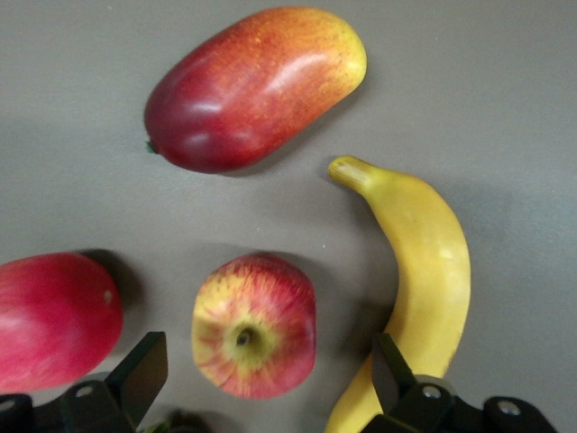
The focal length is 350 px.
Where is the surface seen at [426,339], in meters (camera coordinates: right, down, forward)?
(0.072, 0.064, 0.186)

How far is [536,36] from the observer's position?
204mm

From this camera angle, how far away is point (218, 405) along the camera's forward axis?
0.24 meters

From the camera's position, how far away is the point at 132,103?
0.22m

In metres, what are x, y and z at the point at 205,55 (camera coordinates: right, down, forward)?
(-0.041, -0.078, 0.165)

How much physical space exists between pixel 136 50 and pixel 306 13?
116 mm

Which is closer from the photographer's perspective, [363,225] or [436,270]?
[436,270]

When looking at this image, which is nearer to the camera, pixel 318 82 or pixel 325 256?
pixel 318 82

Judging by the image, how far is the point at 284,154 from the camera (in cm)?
22.0

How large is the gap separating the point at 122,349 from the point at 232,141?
168 millimetres

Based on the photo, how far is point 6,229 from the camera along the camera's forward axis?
0.23 metres

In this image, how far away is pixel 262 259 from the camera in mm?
190

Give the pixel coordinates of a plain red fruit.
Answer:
(50, 319)

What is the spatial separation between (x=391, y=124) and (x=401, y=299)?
10.6 cm

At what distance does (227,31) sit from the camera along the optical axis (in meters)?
0.17

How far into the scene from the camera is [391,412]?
0.304ft

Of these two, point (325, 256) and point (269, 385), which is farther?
point (325, 256)

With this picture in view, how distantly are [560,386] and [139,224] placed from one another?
11.57 inches
